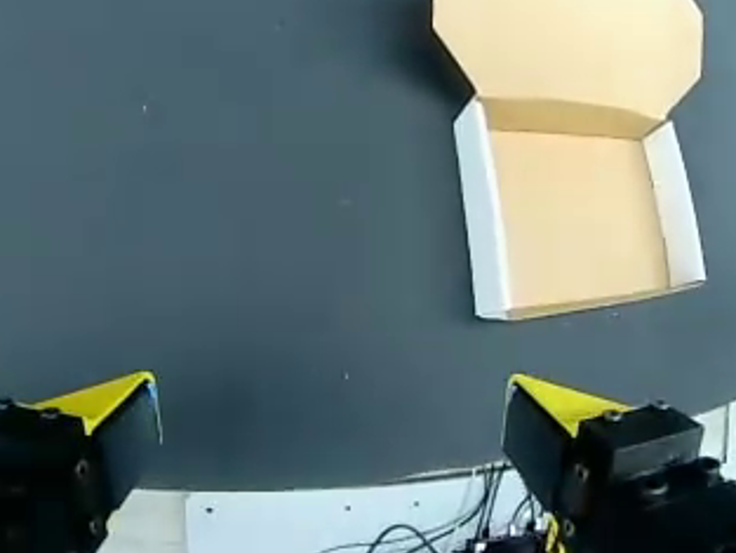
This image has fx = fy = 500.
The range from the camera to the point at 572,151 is 37 cm.
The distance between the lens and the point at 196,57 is 31 cm.
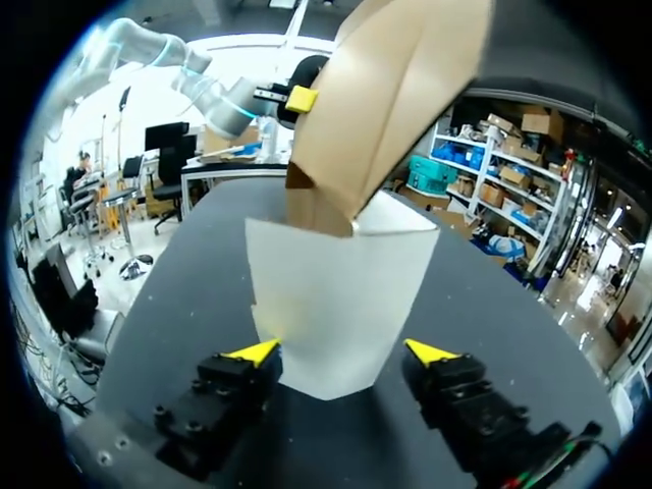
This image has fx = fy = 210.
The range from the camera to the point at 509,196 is 195 cm.
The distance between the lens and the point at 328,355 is 10 cm.
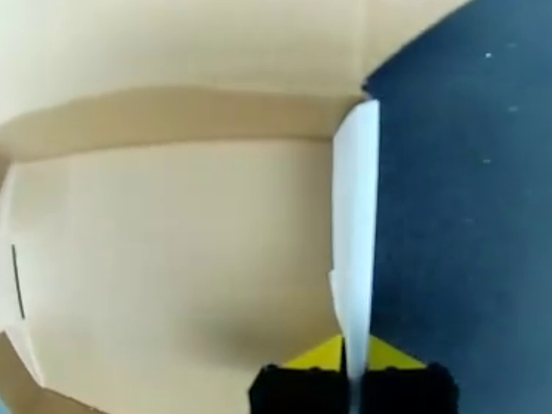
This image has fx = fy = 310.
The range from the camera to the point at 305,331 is 11 cm.
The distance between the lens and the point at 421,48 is 10 cm.
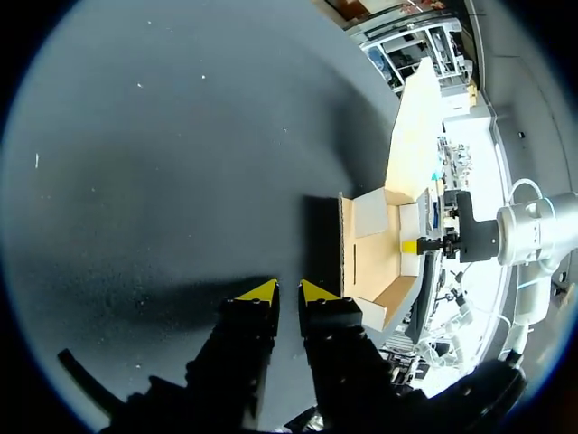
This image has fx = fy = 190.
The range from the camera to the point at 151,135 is 7 cm.
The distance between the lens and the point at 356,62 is 27 cm.
